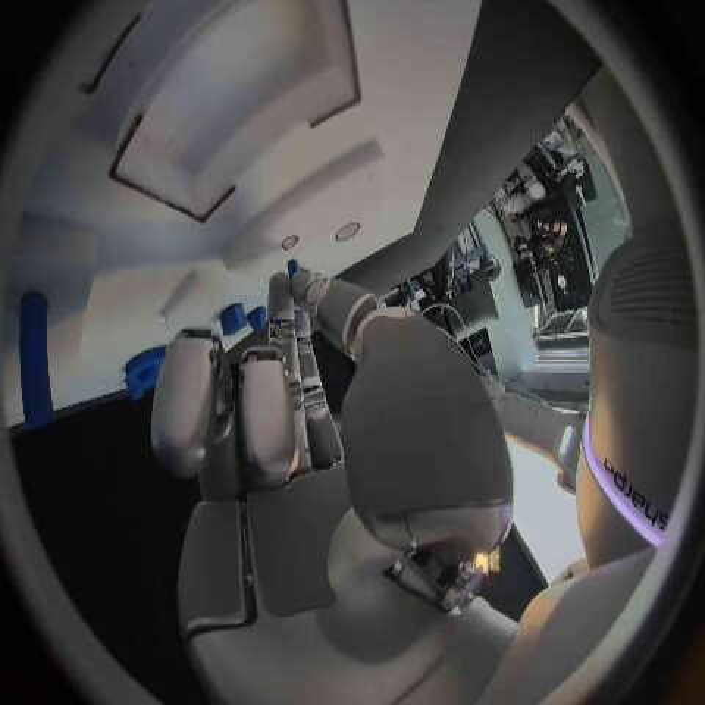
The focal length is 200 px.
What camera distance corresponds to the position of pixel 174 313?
12.0cm

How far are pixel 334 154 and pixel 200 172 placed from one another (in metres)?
0.067

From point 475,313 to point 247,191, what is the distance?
1567 mm

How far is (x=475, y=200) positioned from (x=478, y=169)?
9.5 cm

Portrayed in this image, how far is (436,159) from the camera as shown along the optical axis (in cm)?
11.7

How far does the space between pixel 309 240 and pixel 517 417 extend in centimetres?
50.4

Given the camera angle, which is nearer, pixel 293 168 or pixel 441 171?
pixel 293 168

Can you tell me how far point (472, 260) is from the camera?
4.101ft

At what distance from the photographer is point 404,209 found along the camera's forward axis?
0.177m

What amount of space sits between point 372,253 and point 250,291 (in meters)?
0.160

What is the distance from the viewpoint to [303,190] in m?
0.094

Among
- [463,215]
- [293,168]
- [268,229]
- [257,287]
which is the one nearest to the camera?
[293,168]

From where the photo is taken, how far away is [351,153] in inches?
3.43

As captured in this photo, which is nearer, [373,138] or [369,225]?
[373,138]

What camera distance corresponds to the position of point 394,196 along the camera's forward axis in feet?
0.479

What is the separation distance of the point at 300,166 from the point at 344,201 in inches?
1.93

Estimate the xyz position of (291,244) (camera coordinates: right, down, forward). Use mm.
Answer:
(-43, -64, 137)

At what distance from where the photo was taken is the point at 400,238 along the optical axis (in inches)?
9.90

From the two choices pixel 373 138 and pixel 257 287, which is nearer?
pixel 373 138

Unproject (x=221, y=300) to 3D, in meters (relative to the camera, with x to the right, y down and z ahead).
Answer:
(-0.112, -0.036, 0.150)

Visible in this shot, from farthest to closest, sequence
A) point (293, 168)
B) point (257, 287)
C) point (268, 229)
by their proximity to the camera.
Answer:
point (257, 287) → point (268, 229) → point (293, 168)

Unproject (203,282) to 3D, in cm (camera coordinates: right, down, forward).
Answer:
(-10.5, -3.9, 11.6)

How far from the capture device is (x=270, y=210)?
0.315 ft
